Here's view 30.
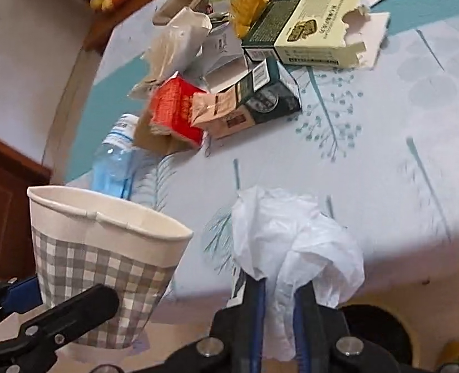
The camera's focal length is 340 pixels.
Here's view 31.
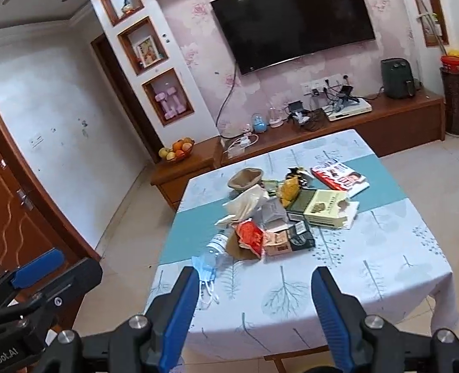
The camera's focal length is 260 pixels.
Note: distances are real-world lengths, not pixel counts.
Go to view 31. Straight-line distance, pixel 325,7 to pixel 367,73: 0.63 m.
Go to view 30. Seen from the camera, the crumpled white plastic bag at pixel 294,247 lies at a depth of 0.11 m.
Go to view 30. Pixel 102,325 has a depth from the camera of 0.15 m.
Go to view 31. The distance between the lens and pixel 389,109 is 1.49 m.
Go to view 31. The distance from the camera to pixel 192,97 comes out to 1.83 m.
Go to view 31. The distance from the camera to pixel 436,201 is 1.13 m.
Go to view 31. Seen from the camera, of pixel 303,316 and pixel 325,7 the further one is pixel 325,7.
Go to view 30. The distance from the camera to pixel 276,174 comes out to 0.31 m.
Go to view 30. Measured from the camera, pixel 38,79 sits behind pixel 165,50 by 1.89 m.
